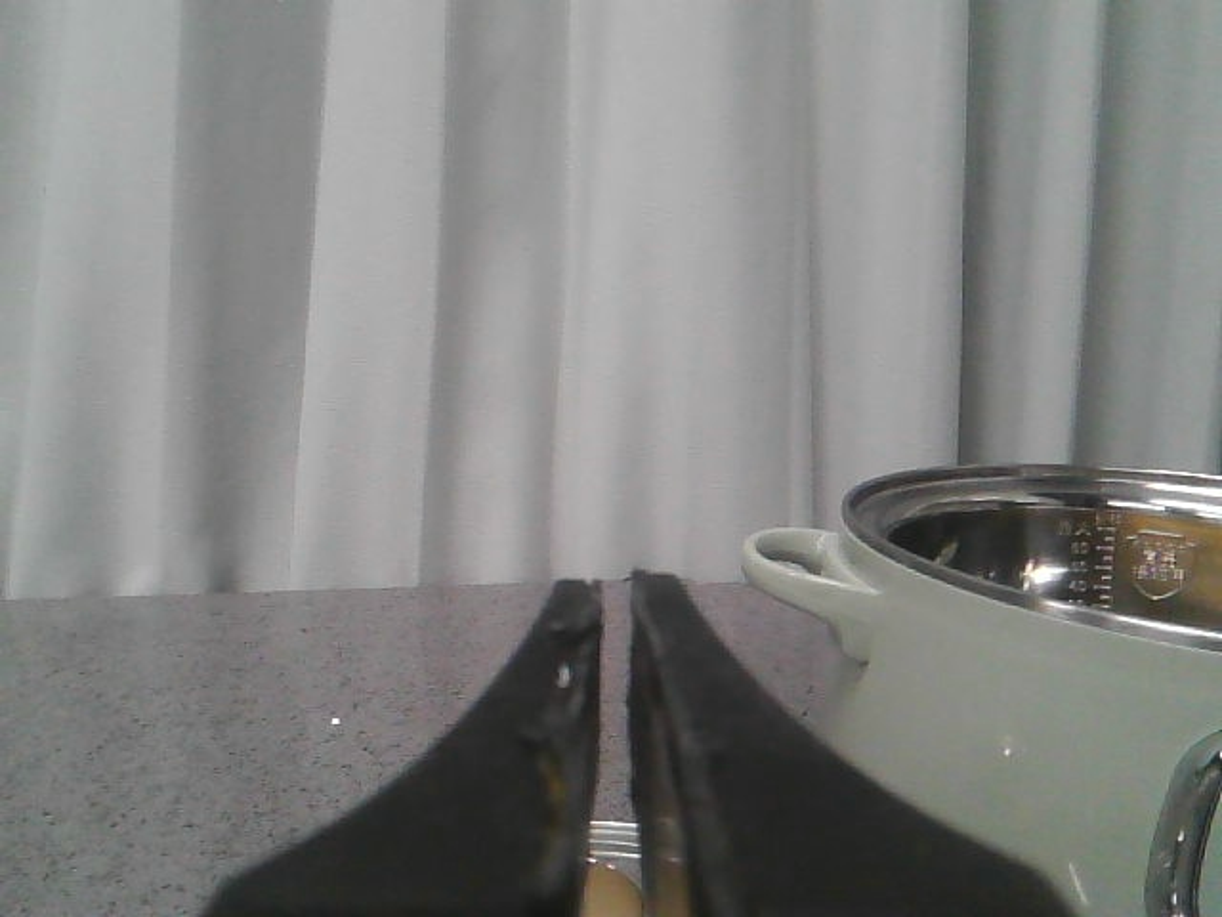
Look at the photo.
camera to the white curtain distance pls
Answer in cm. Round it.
65cm.
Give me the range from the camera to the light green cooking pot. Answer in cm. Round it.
25cm or so.
